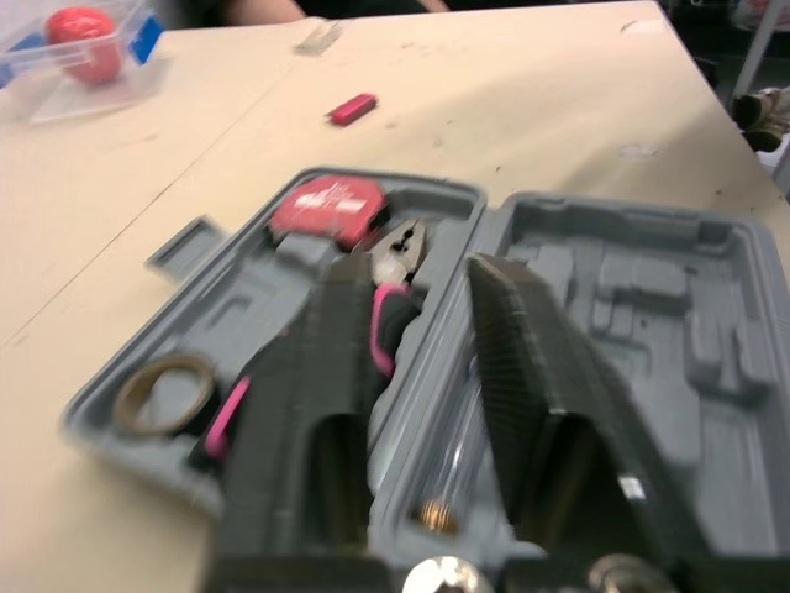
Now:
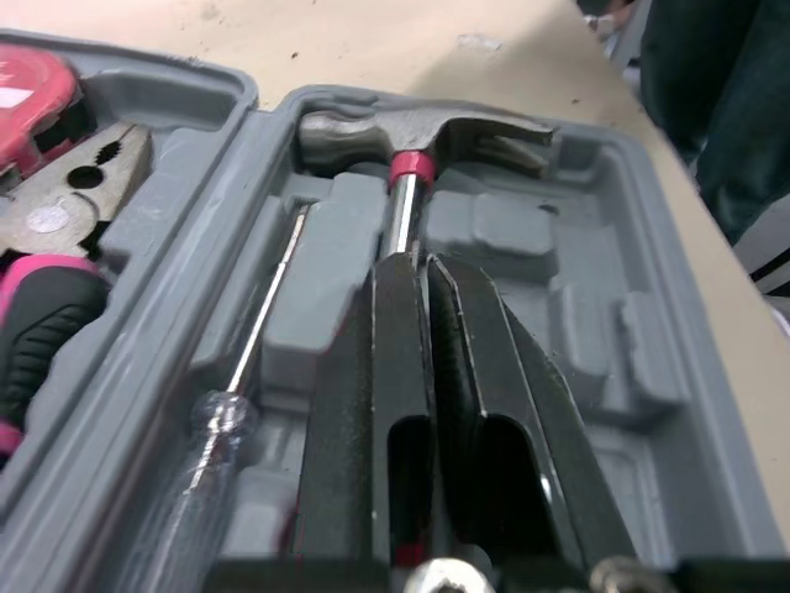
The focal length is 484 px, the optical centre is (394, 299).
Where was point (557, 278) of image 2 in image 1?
[690, 311]
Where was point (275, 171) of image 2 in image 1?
[503, 245]
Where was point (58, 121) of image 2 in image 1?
[377, 216]
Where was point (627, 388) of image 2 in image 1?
[738, 379]
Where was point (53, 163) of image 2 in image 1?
[382, 240]
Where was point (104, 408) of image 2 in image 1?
[431, 356]
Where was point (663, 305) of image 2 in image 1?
[770, 330]
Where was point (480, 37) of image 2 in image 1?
[639, 147]
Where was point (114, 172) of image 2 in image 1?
[413, 244]
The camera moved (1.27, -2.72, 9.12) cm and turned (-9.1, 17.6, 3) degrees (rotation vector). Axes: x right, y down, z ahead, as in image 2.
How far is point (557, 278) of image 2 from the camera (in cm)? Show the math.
Match in image 1: (690, 311)
Lens distortion: small
With the camera's turn undone = (690, 311) rotated by (9.1, -17.6, -3) degrees = (513, 226)
Shift in y = 226 − 278 = -52 px
Pixels from centre = 226 − 299 = -73 px
Depth = (focal length × move down − pixels from centre × move ahead) ÷ shift = (484 × (-2.72) − (-73) × 9.12) ÷ (-52) = (-1316.48 − (-665.76)) ÷ (-52) = -650.72 ÷ (-52) = 12.5 cm
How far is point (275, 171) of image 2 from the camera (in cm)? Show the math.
Match in image 1: (503, 245)
Lens distortion: small
With the camera's turn undone = (503, 245) rotated by (9.1, -17.6, -3) degrees = (348, 165)
Shift in x = 348 − 275 = 73 px
Pixels from centre = 348 − 394 = -46 px
Depth = (focal length × move right − pixels from centre × move ahead) ÷ shift = (484 × 1.27 − (-46) × 9.12) ÷ 73 = (614.68 − (-419.52)) ÷ 73 = 1034.2 ÷ 73 = 14.2 cm
